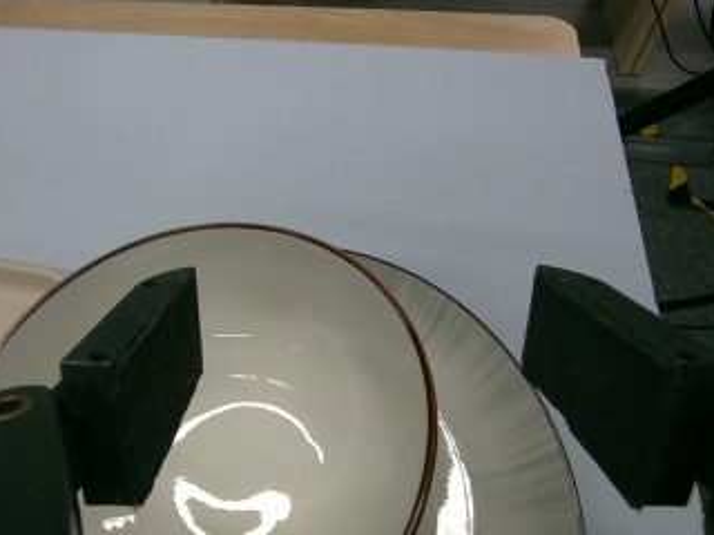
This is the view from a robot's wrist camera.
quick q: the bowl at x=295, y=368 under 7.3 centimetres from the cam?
nope
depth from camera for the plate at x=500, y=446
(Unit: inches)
7 inches or so.
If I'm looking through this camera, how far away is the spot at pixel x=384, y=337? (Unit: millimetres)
Close to 140 millimetres.
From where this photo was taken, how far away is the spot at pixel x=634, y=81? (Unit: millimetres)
Maybe 1428 millimetres.
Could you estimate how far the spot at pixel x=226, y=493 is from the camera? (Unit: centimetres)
Somewhere near 16 centimetres.
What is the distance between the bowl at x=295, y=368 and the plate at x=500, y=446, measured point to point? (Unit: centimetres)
Roughly 7 centimetres in a straight line.
